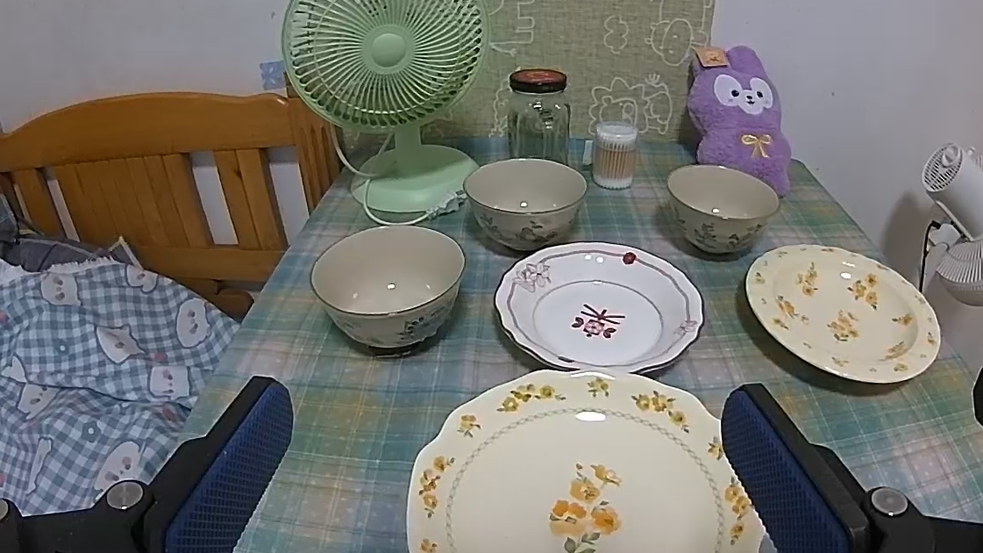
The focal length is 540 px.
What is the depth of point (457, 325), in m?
0.471
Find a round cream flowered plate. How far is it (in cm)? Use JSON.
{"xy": [843, 310], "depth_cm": 45.8}
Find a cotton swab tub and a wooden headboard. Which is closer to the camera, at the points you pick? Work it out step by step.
Cotton swab tub: at (615, 156), depth ≈ 67.5 cm
Wooden headboard: at (150, 169), depth ≈ 81.9 cm
Depths: 67.5 < 81.9
Answer: cotton swab tub
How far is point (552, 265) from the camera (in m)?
0.505
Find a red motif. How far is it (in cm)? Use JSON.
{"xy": [595, 324], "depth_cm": 46.0}
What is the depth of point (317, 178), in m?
0.811
